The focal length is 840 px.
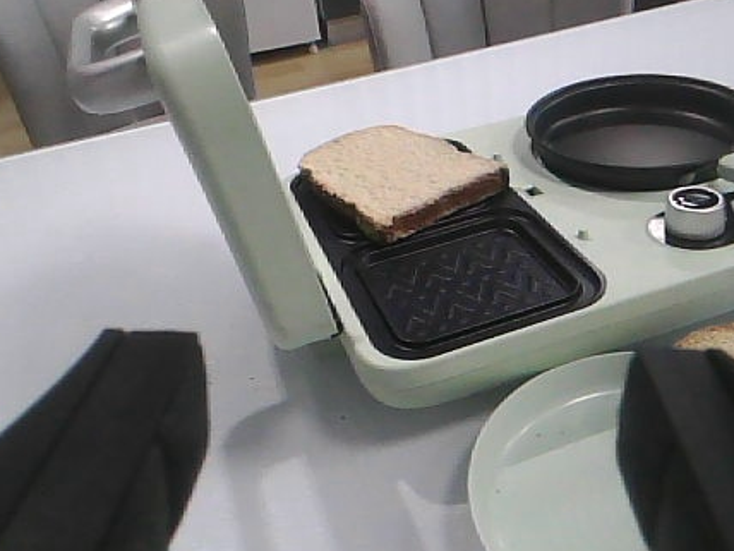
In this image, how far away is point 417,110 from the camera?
2.817 ft

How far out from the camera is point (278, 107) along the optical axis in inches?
35.85

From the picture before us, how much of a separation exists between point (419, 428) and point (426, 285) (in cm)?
8.0

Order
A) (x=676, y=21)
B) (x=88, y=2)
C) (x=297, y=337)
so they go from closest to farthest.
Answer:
(x=297, y=337) < (x=676, y=21) < (x=88, y=2)

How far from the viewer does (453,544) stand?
1.351 feet

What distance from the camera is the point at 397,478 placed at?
44.9cm

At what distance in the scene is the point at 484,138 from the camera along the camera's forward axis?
0.64m

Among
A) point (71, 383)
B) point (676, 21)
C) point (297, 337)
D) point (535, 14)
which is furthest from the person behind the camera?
point (535, 14)

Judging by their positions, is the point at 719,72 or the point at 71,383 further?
the point at 719,72

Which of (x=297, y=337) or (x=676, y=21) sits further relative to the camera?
(x=676, y=21)

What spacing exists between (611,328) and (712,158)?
162 mm

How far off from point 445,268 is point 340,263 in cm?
6.5

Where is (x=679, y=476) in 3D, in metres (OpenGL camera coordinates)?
(0.033, -0.021, -0.089)

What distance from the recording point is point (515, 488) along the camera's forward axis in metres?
0.42

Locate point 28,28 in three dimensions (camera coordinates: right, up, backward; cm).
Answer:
(-60.7, 44.5, -152.3)

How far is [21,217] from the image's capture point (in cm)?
76.9

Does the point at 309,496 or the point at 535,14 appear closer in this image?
the point at 309,496

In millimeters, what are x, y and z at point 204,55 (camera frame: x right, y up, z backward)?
(-64, 87, -332)

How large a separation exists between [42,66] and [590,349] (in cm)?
136.7

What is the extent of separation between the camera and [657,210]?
0.52 metres

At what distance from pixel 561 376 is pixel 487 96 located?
1.563 ft

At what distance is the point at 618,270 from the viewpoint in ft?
1.54

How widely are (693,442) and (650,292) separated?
382mm
